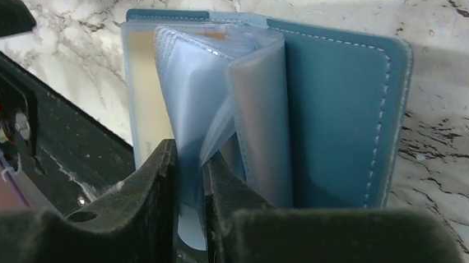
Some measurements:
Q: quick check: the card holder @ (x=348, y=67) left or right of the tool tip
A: right
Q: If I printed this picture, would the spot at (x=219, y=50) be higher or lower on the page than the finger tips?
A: higher
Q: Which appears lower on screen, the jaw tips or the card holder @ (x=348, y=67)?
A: the jaw tips
